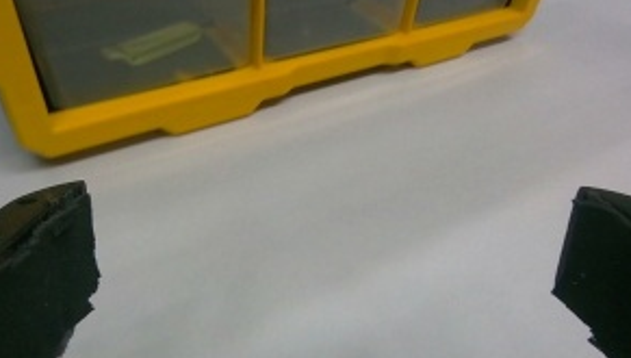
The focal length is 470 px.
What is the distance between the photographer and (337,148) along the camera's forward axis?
274mm

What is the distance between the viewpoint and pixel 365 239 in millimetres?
224

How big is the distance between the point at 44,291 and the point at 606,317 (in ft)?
0.31

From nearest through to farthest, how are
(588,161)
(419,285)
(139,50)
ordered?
1. (419,285)
2. (139,50)
3. (588,161)

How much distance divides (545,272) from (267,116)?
172mm

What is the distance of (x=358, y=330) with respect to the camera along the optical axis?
0.19m

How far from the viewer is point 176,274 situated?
0.20 metres

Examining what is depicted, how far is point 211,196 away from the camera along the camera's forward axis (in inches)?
9.19

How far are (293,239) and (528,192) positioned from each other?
0.13 metres

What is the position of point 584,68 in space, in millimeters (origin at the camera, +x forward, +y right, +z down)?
(387, 211, -87)

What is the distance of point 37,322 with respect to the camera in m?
0.07

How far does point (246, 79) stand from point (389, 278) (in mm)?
142

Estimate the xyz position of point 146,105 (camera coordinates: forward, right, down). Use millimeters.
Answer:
(245, -90, -39)

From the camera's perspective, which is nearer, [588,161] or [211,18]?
[211,18]

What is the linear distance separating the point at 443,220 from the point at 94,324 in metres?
0.17

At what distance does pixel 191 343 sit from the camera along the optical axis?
0.17 m

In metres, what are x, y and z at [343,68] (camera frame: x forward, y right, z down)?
(0.318, 0.018, -0.074)

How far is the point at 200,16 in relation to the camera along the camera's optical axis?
24.3cm

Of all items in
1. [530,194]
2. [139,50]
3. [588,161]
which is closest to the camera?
[139,50]

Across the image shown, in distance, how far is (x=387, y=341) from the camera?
185mm

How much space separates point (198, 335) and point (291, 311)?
0.04 metres

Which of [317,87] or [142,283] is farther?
[317,87]

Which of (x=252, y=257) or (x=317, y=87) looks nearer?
(x=252, y=257)
